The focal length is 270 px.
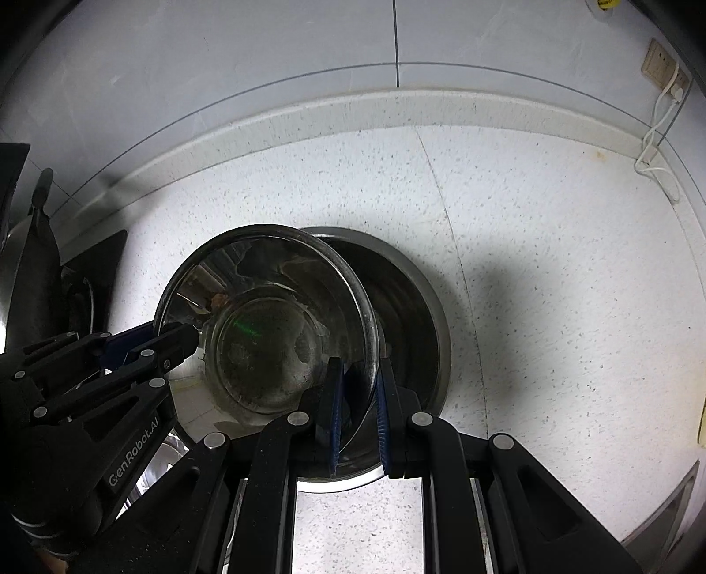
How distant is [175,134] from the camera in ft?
0.749

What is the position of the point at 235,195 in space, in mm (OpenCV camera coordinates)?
(-130, -111, 262)

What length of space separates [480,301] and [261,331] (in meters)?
0.162

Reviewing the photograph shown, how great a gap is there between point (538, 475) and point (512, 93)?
357 mm

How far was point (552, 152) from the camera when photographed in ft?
0.797

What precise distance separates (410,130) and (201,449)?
1.073ft

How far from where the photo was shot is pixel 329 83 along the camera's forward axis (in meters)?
0.212

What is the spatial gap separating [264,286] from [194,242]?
0.540 ft

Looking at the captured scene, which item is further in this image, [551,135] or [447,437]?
[551,135]

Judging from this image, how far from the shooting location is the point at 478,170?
23.8 centimetres

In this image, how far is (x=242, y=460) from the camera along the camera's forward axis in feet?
0.208

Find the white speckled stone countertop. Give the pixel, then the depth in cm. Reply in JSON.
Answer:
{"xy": [552, 287], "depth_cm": 19.3}

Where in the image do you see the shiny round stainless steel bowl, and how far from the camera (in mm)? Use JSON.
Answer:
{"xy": [269, 336], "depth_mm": 152}

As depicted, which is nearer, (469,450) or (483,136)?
(469,450)

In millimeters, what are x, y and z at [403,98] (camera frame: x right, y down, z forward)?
(52, -211, 228)

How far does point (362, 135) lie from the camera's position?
26.5 centimetres

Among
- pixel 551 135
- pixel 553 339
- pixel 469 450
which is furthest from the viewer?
pixel 551 135

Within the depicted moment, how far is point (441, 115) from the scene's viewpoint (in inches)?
9.63

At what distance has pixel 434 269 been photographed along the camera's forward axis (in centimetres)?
21.0

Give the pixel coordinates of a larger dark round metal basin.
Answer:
(411, 318)
